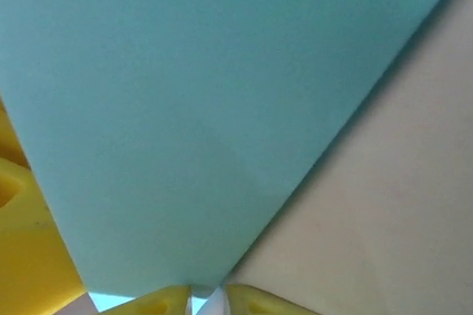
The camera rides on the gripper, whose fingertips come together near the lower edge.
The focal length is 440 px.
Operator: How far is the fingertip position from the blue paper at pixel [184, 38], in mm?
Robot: Approx. 61 mm.
